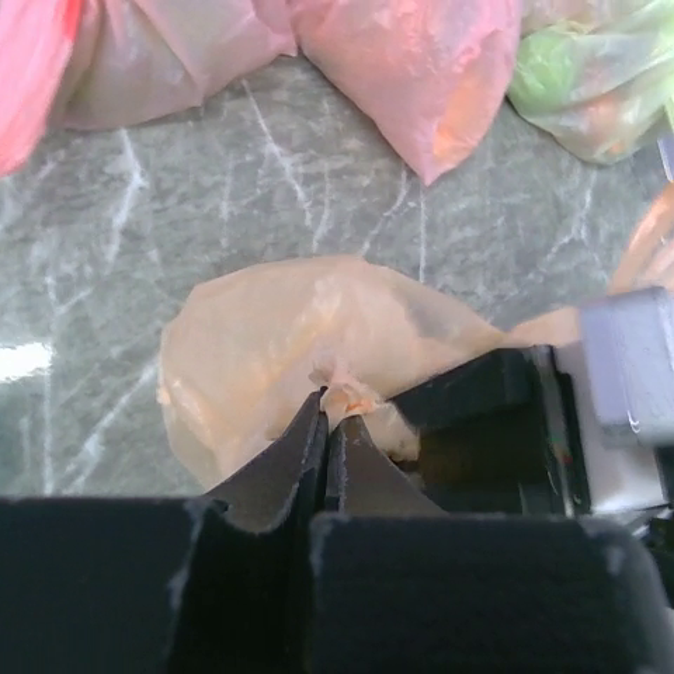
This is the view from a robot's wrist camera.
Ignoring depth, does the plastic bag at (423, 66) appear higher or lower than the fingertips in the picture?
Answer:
Higher
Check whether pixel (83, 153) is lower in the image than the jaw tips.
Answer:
No
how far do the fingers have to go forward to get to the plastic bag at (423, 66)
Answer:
32 centimeters
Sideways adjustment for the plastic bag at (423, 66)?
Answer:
Right 5 centimeters
